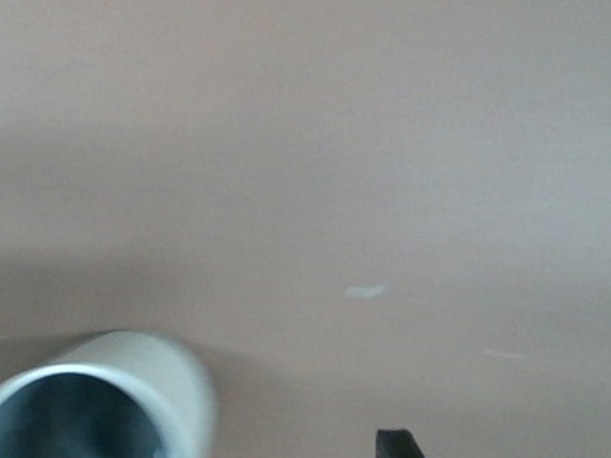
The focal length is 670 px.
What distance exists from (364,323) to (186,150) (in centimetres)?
11.9

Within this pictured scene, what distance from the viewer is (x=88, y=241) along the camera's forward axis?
0.32 m

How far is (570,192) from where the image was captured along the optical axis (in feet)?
1.07

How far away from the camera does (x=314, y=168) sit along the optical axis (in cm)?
32.1

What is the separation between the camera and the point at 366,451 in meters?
0.32

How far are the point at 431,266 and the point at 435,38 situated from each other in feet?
0.36

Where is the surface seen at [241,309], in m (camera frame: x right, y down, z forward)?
(-0.031, 0.039, 0.320)

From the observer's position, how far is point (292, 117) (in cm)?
32.1

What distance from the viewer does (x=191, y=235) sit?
1.045 ft

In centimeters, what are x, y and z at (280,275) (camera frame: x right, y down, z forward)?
(-1.3, 2.2, 32.0)

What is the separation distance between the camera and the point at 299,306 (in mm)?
321

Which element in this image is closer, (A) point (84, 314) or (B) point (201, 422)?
(B) point (201, 422)

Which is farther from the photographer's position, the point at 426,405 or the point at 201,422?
the point at 426,405

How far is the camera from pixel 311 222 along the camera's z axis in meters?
0.32

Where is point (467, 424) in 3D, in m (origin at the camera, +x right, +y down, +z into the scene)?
(0.075, 0.091, 0.324)

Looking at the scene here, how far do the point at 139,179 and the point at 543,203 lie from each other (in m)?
0.19

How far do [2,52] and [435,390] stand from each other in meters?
0.27

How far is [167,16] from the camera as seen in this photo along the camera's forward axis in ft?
1.04

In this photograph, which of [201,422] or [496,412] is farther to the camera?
[496,412]

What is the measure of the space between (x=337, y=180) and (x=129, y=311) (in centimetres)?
11.8

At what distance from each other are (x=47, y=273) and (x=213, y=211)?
0.09 m
